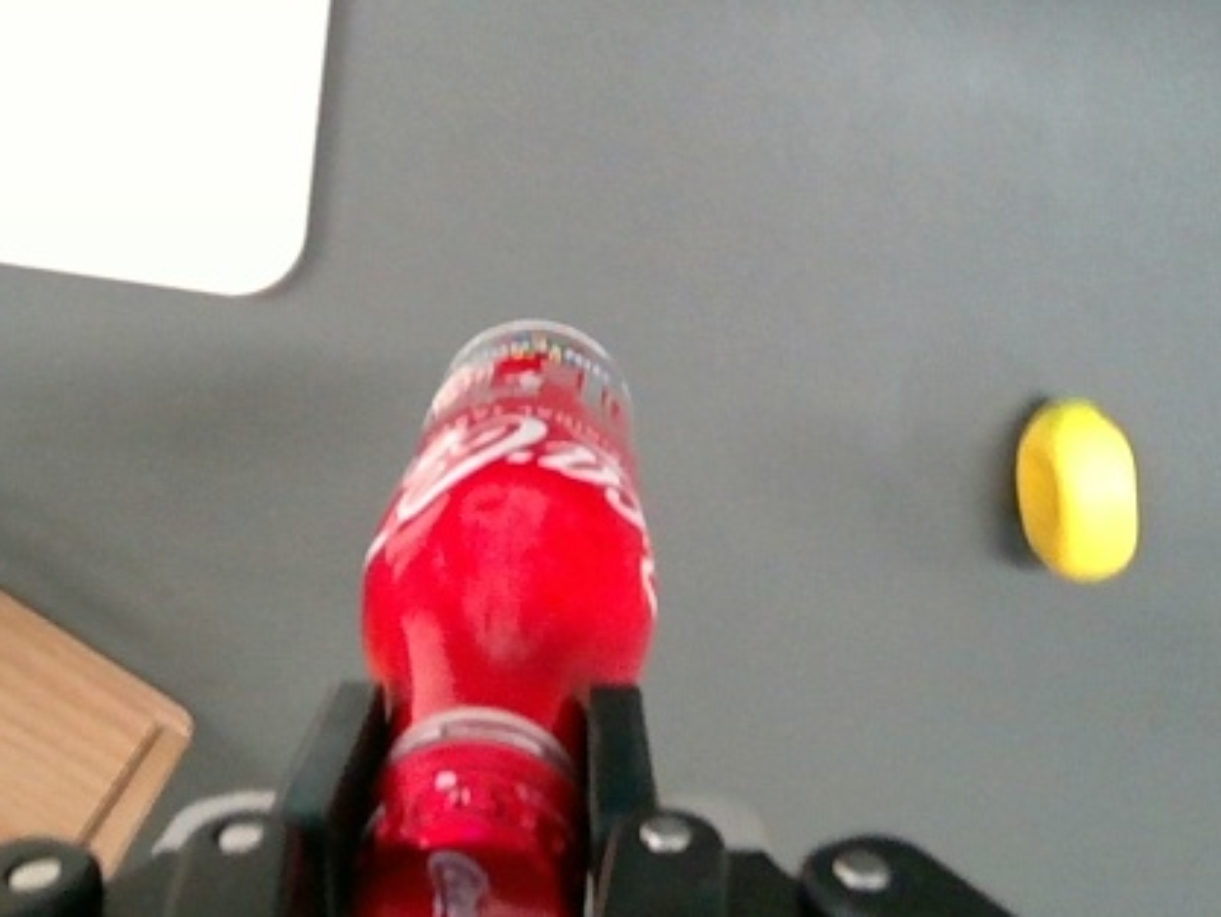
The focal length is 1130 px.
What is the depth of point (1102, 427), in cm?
53.0
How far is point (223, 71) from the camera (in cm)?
51.1
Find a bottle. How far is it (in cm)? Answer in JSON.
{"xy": [512, 562], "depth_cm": 16.8}
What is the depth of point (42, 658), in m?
0.54
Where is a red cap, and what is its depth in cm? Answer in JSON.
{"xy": [457, 892], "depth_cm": 12.7}
